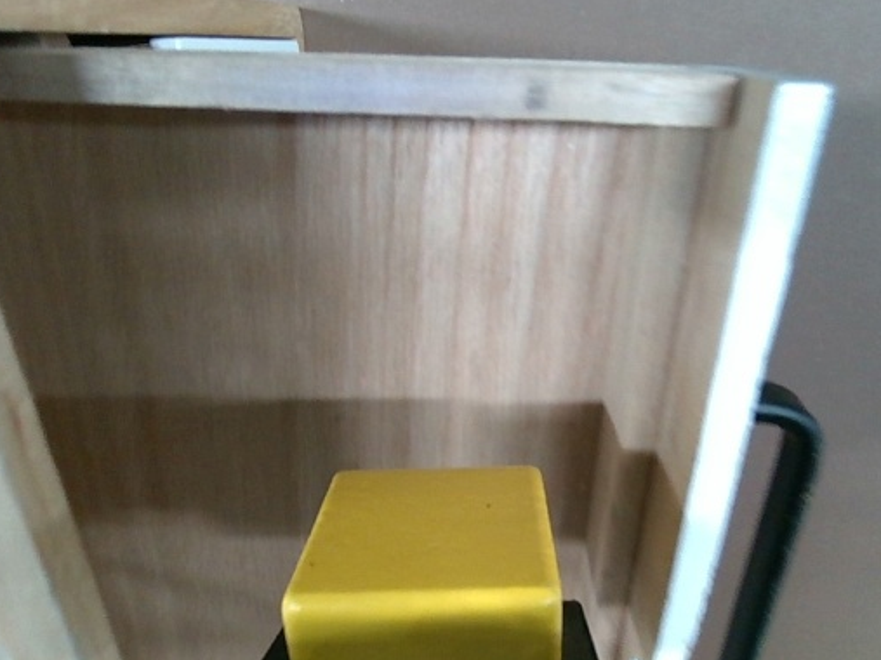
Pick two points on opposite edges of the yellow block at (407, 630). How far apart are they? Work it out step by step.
Physical size ~ 5.1 cm
Edges: (287, 634), (560, 627)
Apparent size = sqrt((560 - 287)**2 + (634 - 627)**2) = 273 px
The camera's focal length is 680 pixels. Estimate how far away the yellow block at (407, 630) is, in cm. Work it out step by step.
Depth = focal length * physical size / apparent size = 680 * 5.1 / 273 = 12.7 cm
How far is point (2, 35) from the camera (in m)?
0.12
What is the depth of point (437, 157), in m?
0.14
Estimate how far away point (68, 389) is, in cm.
16.4
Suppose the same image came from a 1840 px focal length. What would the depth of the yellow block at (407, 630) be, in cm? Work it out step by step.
Depth = focal length * physical size / apparent size = 1840 * 5.1 / 273 = 34.4 cm
